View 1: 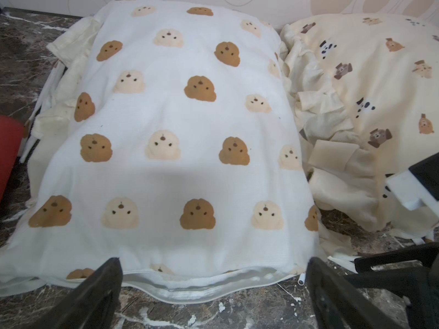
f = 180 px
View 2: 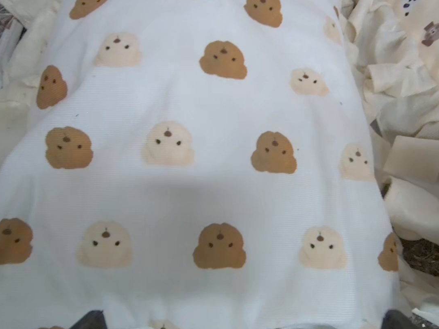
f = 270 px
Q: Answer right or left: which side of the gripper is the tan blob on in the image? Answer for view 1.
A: left
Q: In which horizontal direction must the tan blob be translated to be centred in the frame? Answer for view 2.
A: right
